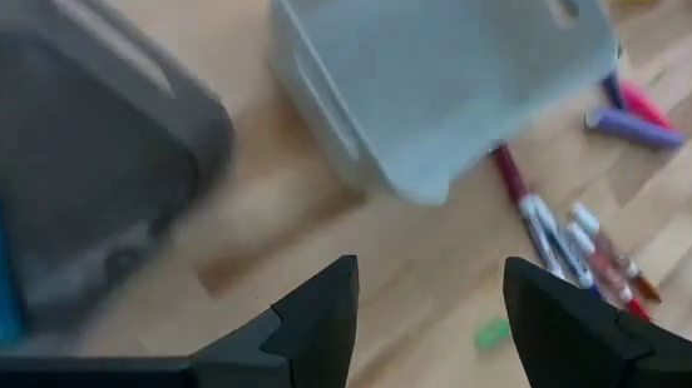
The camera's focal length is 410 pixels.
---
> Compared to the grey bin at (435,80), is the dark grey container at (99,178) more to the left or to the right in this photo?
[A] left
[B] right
A
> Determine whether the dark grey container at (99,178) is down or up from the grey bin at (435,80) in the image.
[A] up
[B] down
B
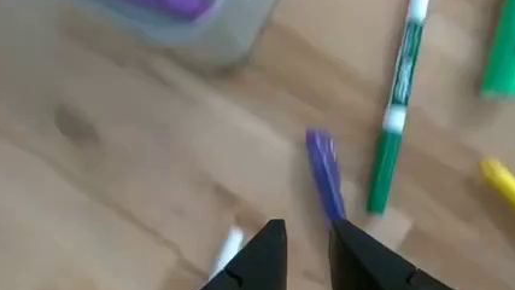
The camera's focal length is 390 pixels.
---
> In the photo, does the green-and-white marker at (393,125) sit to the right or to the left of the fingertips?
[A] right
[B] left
A
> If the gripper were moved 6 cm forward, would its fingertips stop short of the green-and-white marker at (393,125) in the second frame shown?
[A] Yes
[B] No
A
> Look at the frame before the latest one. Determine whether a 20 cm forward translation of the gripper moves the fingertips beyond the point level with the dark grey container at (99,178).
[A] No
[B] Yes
B
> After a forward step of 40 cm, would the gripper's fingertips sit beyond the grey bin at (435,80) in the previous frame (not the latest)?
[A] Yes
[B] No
A
